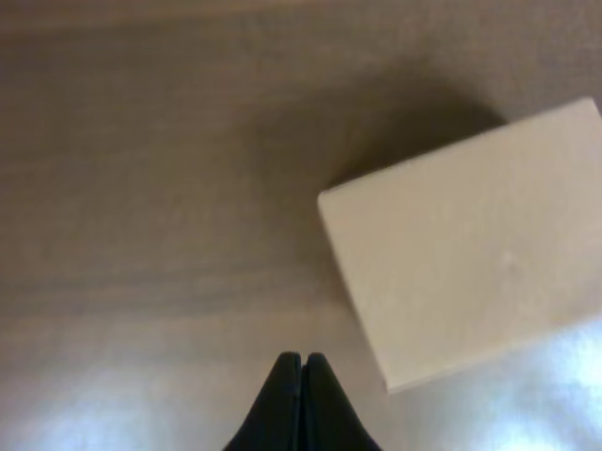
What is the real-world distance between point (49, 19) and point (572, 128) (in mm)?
443

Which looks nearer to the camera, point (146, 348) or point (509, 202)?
point (509, 202)

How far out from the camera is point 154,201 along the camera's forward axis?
380 mm

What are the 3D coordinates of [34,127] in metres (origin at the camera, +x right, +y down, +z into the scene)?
(-0.247, -0.091, 0.380)

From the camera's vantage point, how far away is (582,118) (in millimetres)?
264

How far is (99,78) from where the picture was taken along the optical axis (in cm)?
37.6

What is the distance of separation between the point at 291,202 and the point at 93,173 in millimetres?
186

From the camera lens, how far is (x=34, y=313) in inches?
15.31

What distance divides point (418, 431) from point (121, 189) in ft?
1.19

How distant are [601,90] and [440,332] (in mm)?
280

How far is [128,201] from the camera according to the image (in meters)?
0.38

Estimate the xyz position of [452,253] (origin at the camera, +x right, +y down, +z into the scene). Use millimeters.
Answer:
(102, 19, 272)

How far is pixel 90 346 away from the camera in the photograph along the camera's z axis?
389mm

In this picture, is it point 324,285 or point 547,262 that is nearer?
point 547,262

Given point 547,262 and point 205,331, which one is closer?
point 547,262

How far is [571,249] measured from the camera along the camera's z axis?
0.27 m

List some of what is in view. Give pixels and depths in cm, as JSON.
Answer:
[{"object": "container", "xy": [498, 256], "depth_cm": 27.1}]

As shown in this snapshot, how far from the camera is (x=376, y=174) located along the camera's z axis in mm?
272
